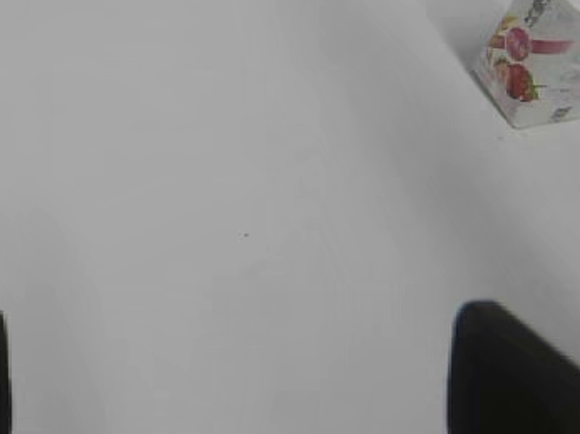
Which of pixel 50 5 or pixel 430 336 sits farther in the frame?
pixel 50 5

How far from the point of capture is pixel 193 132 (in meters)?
0.468

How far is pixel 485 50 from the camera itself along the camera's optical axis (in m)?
0.520

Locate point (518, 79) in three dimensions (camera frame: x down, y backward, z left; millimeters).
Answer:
(-82, -497, -135)

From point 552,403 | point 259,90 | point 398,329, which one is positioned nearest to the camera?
point 552,403

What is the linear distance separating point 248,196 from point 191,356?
10.0 centimetres

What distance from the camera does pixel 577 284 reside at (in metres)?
0.452

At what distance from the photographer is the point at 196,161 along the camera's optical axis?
456 millimetres

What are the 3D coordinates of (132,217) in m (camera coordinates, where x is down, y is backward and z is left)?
(0.001, -0.426, 0.082)

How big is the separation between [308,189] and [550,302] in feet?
0.443

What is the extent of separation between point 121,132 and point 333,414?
192 millimetres

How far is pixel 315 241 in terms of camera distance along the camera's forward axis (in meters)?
0.438

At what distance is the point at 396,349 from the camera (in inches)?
16.11

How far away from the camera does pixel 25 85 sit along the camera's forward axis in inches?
18.42

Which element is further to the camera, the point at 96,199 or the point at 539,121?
the point at 539,121

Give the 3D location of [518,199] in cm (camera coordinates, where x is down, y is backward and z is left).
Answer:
(-1.1, -48.1, -12.8)

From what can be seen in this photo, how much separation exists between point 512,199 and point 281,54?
0.164 m

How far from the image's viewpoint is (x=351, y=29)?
21.52 inches

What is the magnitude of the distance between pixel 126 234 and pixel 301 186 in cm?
10.2

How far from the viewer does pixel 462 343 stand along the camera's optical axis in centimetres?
11.9

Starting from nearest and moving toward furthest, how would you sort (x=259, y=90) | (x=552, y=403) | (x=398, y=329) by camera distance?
(x=552, y=403), (x=398, y=329), (x=259, y=90)

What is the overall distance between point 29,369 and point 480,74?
32.8cm

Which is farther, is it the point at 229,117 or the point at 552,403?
the point at 229,117
